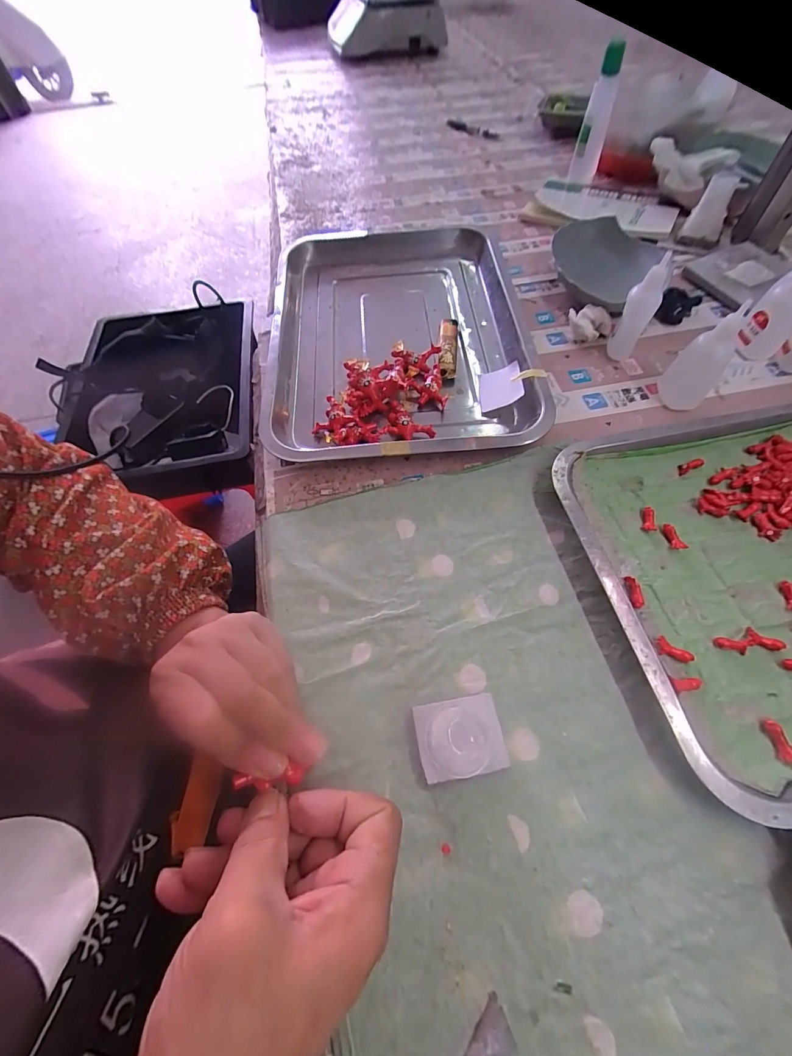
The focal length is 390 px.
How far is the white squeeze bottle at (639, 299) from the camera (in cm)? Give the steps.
Edges: (671, 251), (610, 358)
Actual size ≈ 11.6 cm
Size in the image = √((671 - 610)² + (358 - 251)²) = 123 px
Depth = focal length × actual size / size in the image = 390 × 11.6 / 123 = 36.8 cm
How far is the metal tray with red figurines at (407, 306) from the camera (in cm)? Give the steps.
Edges: (259, 405), (556, 407)
Actual size ≈ 32.0 cm
Size in the image = √((556 - 259)² + (407 - 405)²) = 297 px
Depth = focal length × actual size / size in the image = 390 × 32.0 / 297 = 42.0 cm
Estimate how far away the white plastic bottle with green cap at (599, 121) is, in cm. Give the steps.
Edges: (619, 39), (578, 185)
Actual size ≈ 21.0 cm
Size in the image = √((619 - 578)² + (185 - 39)²) = 152 px
Depth = focal length × actual size / size in the image = 390 × 21.0 / 152 = 53.9 cm
